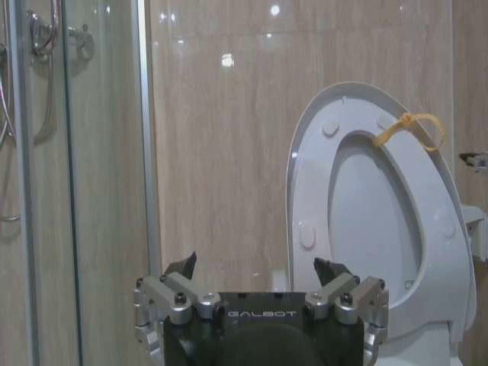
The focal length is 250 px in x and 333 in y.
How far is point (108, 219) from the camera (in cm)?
65.1
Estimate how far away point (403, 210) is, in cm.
57.4
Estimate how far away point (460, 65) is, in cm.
84.3
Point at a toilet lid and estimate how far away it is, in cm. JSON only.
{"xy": [375, 210], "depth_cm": 59.6}
